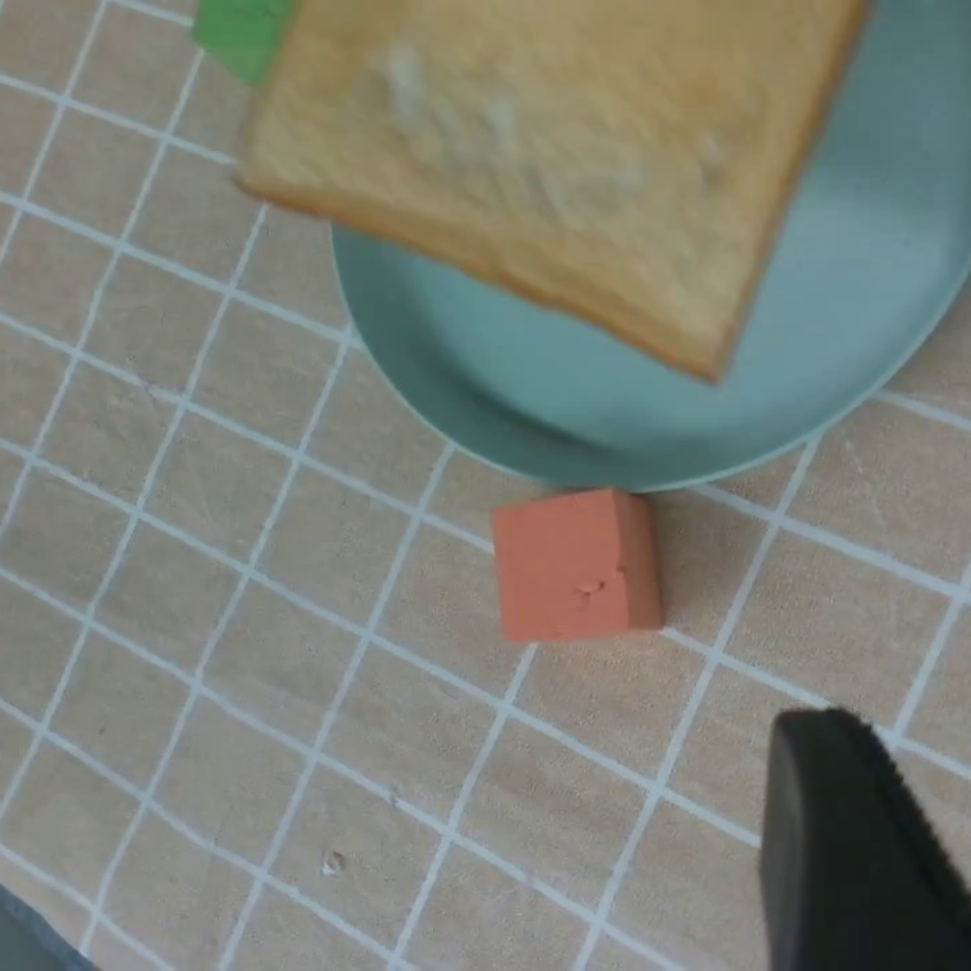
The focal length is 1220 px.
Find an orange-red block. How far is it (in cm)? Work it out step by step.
Pixel: (573, 541)
Endpoints: (496, 575), (656, 557)
Apparent size = sqrt((656 - 496)**2 + (575 - 557)**2) = 161 px
Actual size ~ 4.4 cm
Distance from the camera = focal length * actual size / apparent size = 1220 * 4.4 / 161 = 33.3 cm
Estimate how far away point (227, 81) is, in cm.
41.4
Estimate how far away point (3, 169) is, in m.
0.447
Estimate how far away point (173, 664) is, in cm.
39.2
